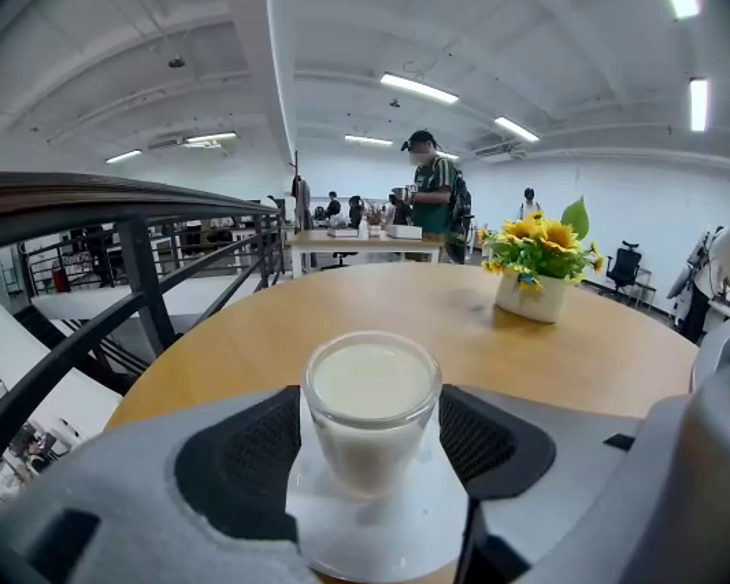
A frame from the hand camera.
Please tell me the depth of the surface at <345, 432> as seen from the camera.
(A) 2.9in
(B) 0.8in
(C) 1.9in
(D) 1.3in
(A)
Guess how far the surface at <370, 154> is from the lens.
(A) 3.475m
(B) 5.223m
(B)
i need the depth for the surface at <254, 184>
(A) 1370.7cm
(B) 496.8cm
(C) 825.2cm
(B)
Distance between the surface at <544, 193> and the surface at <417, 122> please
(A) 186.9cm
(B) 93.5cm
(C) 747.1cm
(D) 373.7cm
(D)
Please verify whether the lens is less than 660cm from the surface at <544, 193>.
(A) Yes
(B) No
(A)
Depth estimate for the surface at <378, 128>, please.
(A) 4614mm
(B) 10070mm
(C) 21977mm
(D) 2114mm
(A)
